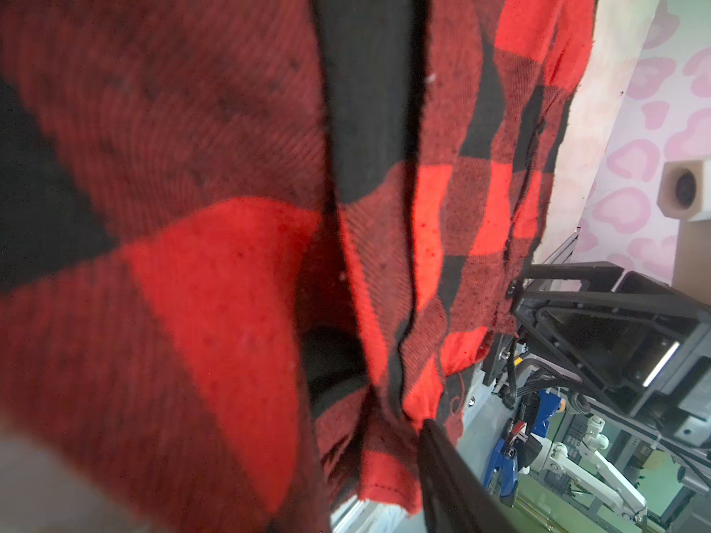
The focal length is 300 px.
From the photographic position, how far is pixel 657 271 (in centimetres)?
50.9

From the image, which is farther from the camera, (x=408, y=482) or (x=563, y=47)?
(x=563, y=47)

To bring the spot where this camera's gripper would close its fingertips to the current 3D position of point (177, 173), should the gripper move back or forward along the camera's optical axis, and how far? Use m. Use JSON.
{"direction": "back", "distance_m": 0.044}

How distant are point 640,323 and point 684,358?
0.072ft

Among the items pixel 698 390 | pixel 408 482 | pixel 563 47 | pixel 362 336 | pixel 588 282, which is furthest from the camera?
pixel 588 282

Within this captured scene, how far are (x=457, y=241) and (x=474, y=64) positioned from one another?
51mm

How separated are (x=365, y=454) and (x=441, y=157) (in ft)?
0.295

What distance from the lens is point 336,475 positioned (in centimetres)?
10.0

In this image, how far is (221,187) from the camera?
0.181ft

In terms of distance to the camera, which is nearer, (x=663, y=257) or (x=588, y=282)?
(x=588, y=282)

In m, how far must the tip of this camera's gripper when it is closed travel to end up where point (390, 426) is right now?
0.016

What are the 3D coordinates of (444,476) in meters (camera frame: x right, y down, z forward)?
(0.021, 0.046, 0.071)

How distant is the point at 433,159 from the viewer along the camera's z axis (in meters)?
0.073

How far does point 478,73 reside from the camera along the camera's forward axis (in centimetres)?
7.7

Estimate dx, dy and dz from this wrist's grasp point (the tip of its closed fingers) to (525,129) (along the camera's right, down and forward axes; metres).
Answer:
(0.076, -0.106, 0.035)

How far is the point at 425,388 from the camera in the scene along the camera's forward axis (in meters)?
0.105

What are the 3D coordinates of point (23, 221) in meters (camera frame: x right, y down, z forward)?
(-0.046, -0.006, 0.040)

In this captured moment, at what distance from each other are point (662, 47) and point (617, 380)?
0.553 meters

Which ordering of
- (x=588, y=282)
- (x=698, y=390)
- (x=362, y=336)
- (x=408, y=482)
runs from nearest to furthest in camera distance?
(x=362, y=336) < (x=408, y=482) < (x=698, y=390) < (x=588, y=282)

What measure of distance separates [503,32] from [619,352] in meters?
0.174

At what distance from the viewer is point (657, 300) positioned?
0.163 meters

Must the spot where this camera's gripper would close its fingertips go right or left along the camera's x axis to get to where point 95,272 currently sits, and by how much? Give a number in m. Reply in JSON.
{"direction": "left", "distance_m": 0.038}

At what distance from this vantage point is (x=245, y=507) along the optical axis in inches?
2.47

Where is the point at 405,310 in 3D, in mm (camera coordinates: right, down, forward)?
(15, 13, 91)

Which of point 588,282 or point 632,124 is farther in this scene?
point 632,124

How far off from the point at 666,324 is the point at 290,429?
0.197 metres

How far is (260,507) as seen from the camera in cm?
6.4
